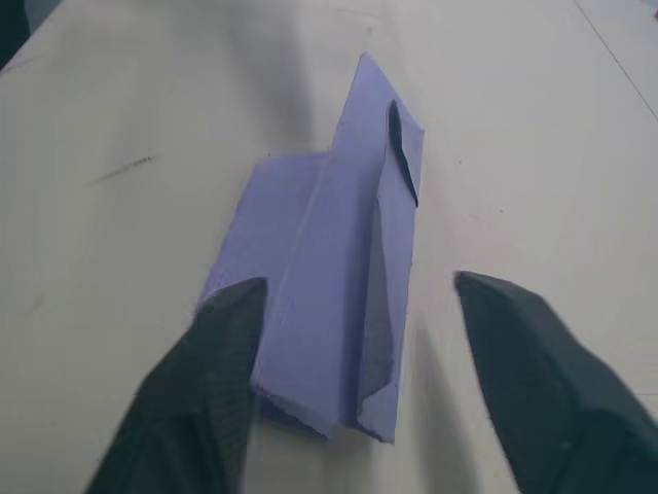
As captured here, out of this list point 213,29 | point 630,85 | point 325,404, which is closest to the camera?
point 325,404

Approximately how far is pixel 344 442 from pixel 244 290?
0.137 feet

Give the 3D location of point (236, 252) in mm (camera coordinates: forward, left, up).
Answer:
(109, 25, -2)

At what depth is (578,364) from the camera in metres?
0.063

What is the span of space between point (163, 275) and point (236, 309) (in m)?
0.034

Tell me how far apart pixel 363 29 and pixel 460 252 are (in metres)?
0.132

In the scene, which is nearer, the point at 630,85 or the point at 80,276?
the point at 80,276

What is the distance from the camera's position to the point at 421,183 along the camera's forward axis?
148 millimetres

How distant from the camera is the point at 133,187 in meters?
0.111

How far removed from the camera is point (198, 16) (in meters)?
0.159

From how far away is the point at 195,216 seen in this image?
0.112 meters

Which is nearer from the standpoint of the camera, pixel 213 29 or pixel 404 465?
pixel 404 465

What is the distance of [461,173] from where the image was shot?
16.5cm

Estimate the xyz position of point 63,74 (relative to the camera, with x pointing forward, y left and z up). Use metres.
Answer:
(0.123, 0.082, 0.052)

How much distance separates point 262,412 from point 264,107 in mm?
104

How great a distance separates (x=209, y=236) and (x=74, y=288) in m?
0.034

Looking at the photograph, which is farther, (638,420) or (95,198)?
(95,198)

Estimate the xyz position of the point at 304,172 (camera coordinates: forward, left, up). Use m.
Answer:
(0.130, 0.008, 0.023)

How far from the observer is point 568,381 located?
2.36 inches

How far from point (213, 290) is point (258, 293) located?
0.024m

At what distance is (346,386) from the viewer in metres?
0.092

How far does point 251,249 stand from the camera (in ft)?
0.361

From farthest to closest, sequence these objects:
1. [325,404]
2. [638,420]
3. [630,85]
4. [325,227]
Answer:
[630,85] → [325,227] → [325,404] → [638,420]
